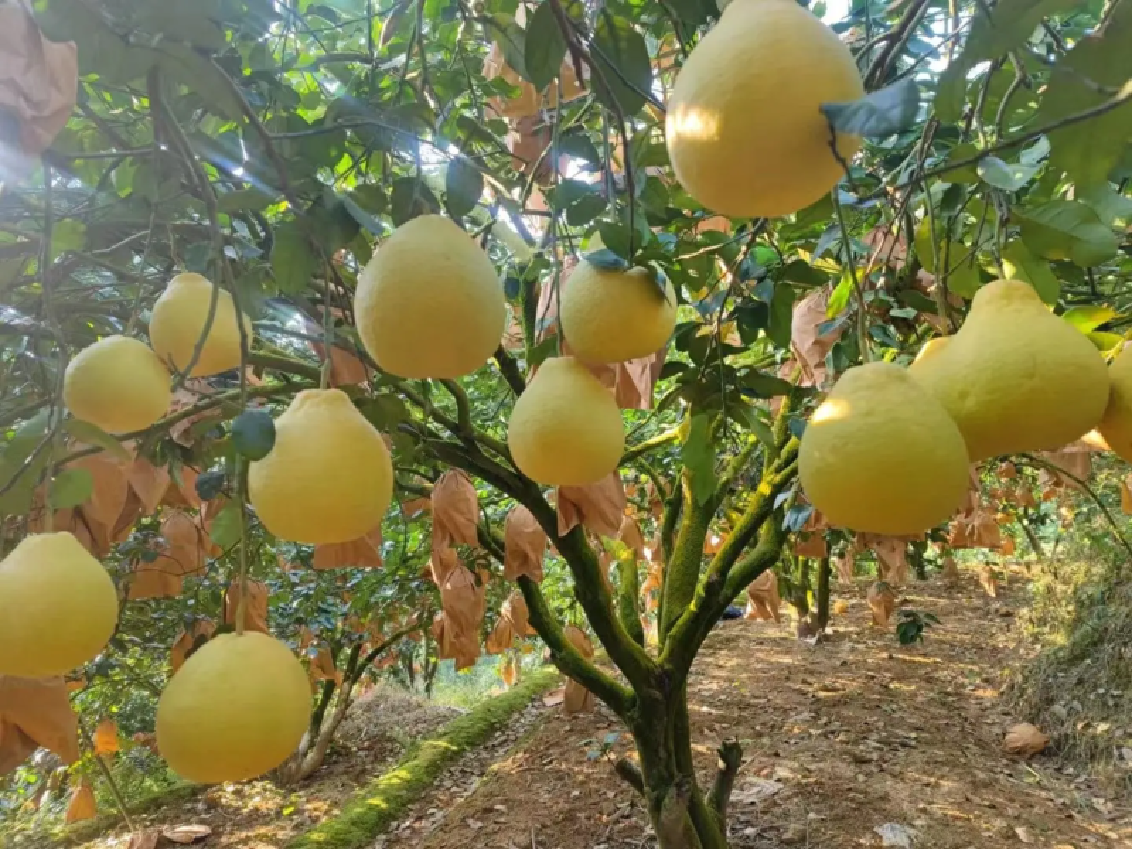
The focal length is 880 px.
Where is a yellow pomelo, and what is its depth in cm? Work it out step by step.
Location: (1016, 375)
Edges: (947, 343), (1101, 415)
Size in the image = √((1101 − 947)² + (415 − 343)²) = 170 px
Real size ≈ 13.7 cm
Depth = focal length × real size ÷ size in the image = 880 × 13.7 ÷ 170 = 70.9 cm
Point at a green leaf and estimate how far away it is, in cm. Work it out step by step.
Location: (1069, 232)
Edges: (1018, 217), (1118, 248)
Size in the image = √((1118 − 1018)² + (248 − 217)²) = 105 px
Real size ≈ 9.8 cm
Depth = focal length × real size ÷ size in the image = 880 × 9.8 ÷ 105 = 82.1 cm
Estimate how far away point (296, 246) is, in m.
0.94
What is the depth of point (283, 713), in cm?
76.8
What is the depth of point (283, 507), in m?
0.80
